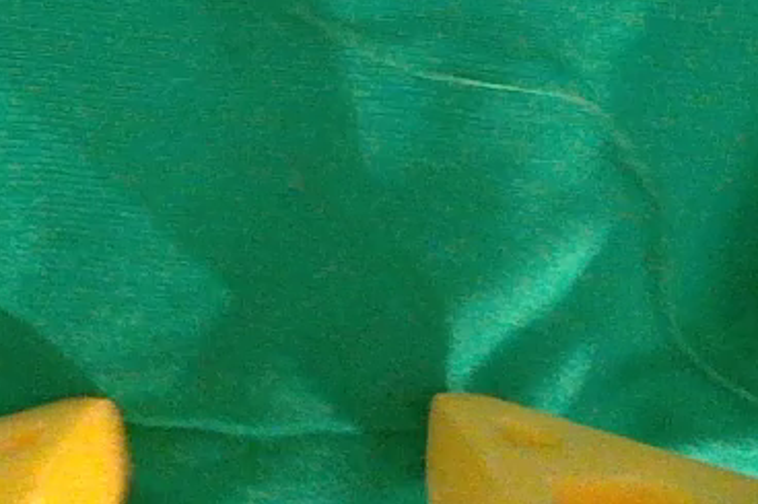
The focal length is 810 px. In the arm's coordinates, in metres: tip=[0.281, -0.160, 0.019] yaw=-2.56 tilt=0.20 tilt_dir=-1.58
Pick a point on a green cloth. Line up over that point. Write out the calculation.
Green cloth: at (58, 52)
Where the gripper would land: (267, 437)
Error right in the picture ≈ -0.020 m
Error up in the picture ≈ 0.046 m
Picture right, in the arm's axes = (cos(yaw), sin(yaw)) = (cos(-2.56), sin(-2.56)) = (-0.836, -0.549)
Picture up, in the arm's axes = (-sin(yaw), cos(yaw)) = (0.549, -0.836)
Move = error right × picture right + error up × picture up = -0.020 × (-0.836, -0.549) + 0.046 × (0.549, -0.836) = (0.042, -0.027) m
Goal = tip + move = (0.281, -0.160) + (0.042, -0.027) = (0.323, -0.187) m
Distance to move = √(0.042² + (-0.027)²) = 0.050 m
Lined up before moving (within 0.02 m)? 0.050 ≥ 0.02, so no
